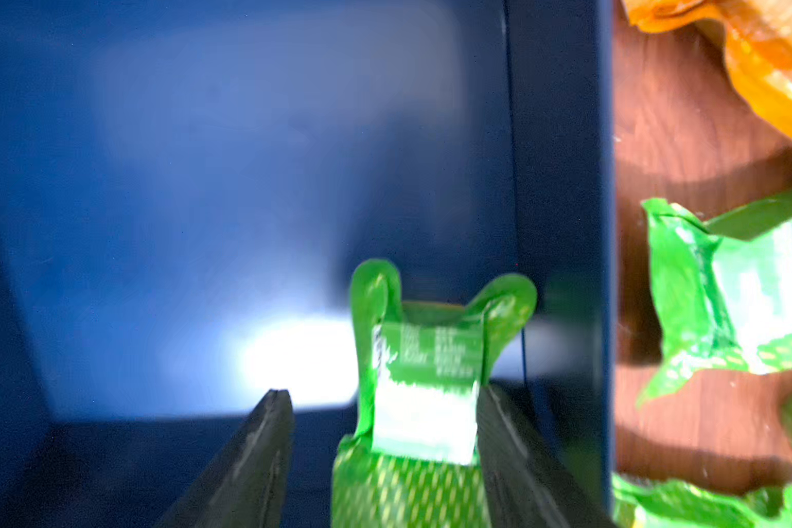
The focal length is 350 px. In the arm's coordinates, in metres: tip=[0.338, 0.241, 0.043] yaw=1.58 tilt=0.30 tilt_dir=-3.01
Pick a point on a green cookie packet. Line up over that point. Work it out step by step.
Green cookie packet: at (764, 274)
Spot straight below the gripper: (394, 391)
Gap right in the image ≈ 0.106 m
Gap up in the image ≈ 0.035 m
Image right, in the arm's axes = (cos(yaw), sin(yaw)) = (cos(1.58), sin(1.58)) = (-0.009, 1.000)
Image up, in the arm's axes = (-sin(yaw), cos(yaw)) = (-1.000, -0.009)
Move = gap right × image right + gap up × image up = 0.106 × (-0.009, 1.000) + 0.035 × (-1.000, -0.009) = (-0.036, 0.106) m
Target = tip + move = (0.338, 0.241) + (-0.036, 0.106) = (0.302, 0.347) m
Length of the move = √((-0.036)² + 0.106²) = 0.112 m
Lined up before moving (within 0.02 m)? 0.112 ≥ 0.02, so no
